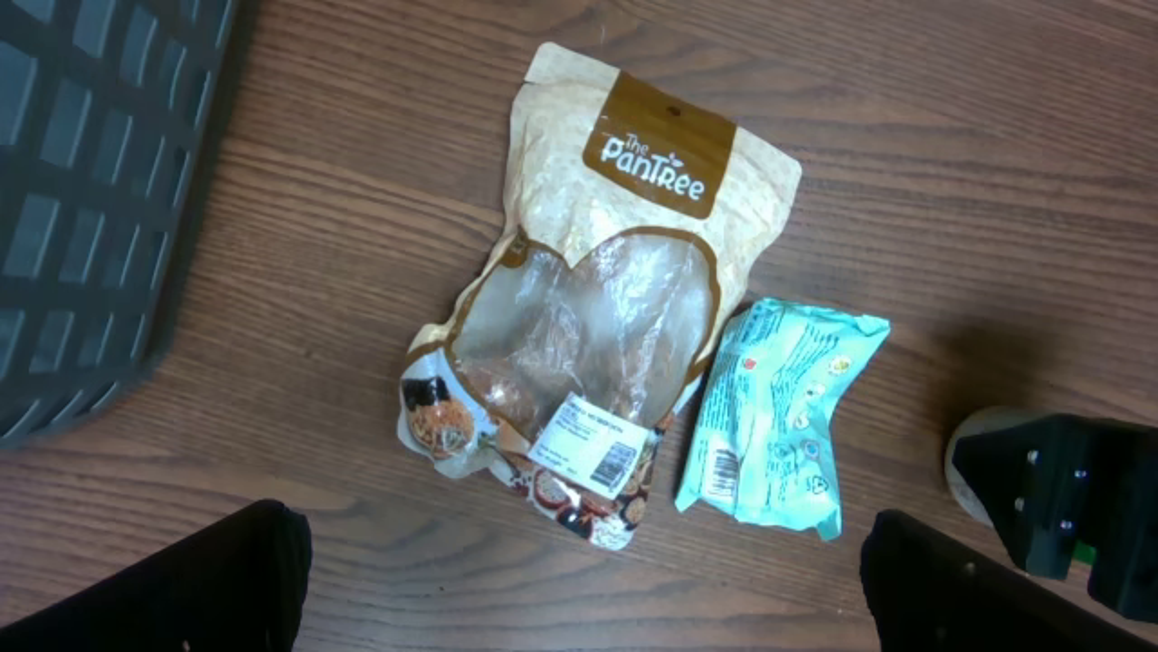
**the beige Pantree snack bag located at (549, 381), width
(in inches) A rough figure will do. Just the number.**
5

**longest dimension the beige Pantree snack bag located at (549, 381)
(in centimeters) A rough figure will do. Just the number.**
21

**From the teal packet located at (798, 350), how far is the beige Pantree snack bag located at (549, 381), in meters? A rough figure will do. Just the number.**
0.12

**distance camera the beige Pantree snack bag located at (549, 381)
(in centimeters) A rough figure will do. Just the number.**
28

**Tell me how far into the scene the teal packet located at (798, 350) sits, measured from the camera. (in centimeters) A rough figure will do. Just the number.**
29

